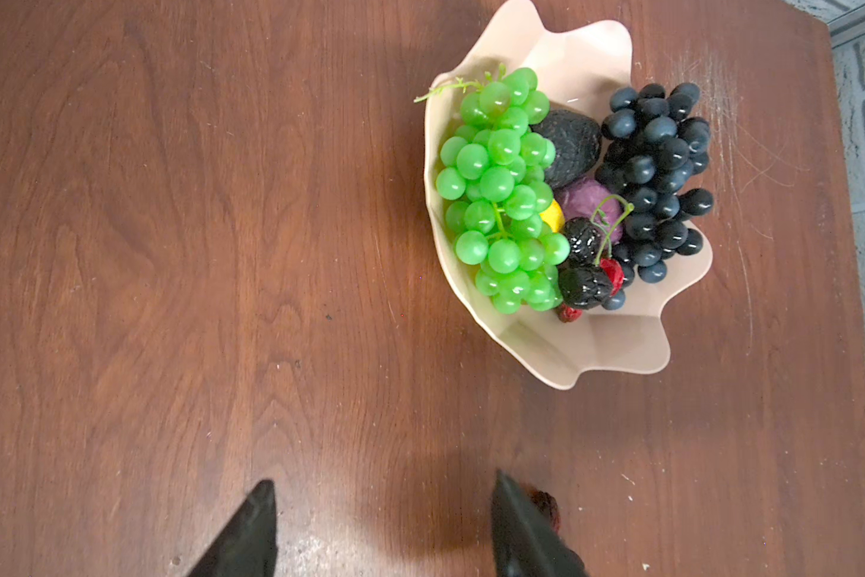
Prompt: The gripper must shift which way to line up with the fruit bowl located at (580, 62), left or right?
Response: Right

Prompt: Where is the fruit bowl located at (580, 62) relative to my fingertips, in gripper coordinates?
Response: Right 15.2 centimeters / up 8.0 centimeters / forward 27.4 centimeters

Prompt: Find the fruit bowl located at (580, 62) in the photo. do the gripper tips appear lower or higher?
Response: Lower

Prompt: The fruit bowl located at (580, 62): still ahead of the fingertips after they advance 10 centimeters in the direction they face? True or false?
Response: True

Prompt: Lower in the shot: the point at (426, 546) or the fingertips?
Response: The point at (426, 546)

